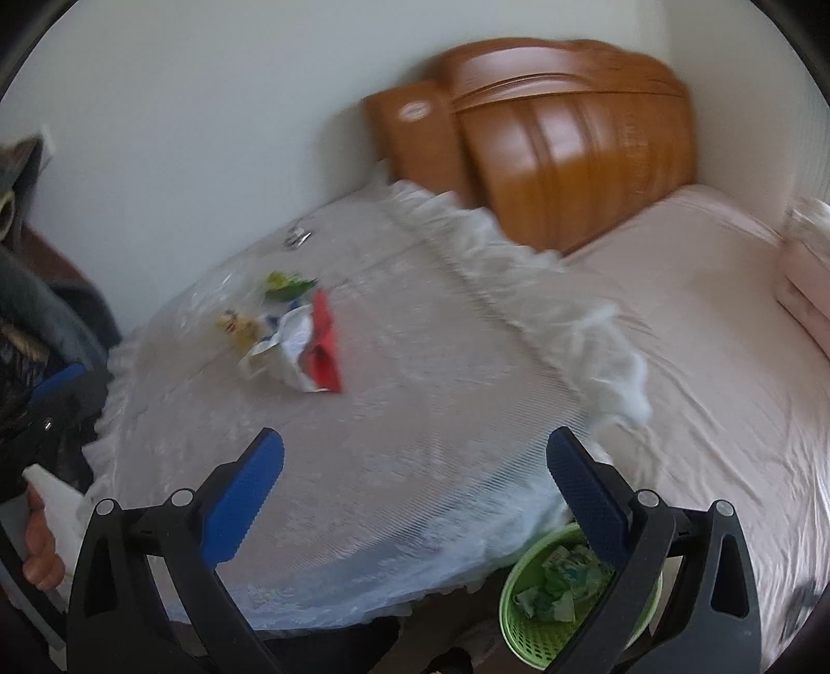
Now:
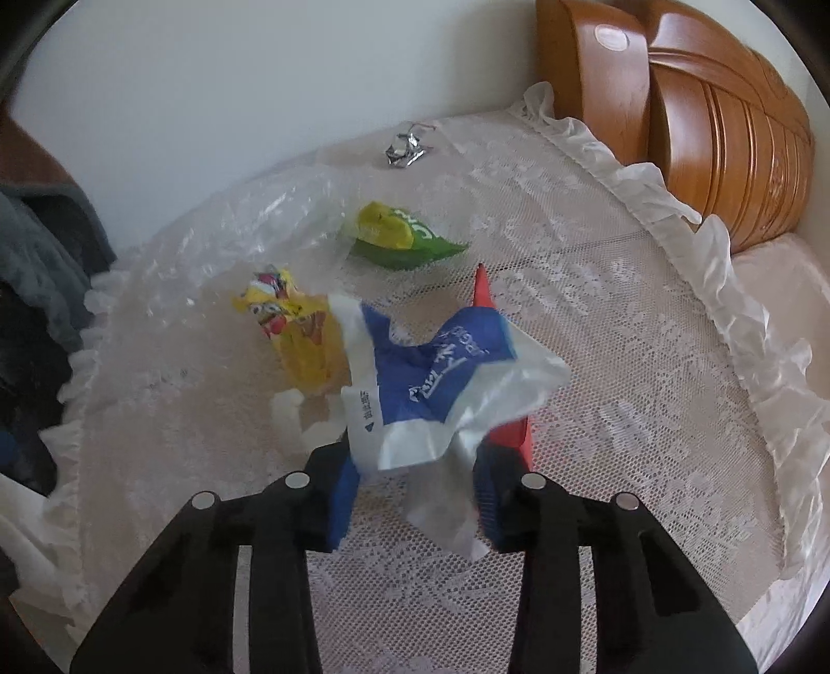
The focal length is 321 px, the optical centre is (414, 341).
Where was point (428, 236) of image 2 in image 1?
[298, 281]
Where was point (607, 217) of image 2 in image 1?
[401, 240]
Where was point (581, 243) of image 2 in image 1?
[380, 261]
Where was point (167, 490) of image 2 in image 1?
[182, 433]
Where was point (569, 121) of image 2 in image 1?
[397, 184]
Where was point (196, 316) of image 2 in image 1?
[193, 350]
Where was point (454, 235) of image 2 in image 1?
[316, 278]
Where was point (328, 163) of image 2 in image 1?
[256, 253]
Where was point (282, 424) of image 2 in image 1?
[240, 377]
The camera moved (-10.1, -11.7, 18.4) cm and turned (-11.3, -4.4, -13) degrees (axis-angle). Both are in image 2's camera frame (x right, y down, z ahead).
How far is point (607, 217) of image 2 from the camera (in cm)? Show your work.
In image 1: (401, 240)
Lens distortion: too large to triangulate
Depth by eye ≈ 21.1 cm
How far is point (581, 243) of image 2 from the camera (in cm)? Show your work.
In image 1: (380, 261)
Lens distortion: too large to triangulate
Depth by eye ≈ 20.1 cm
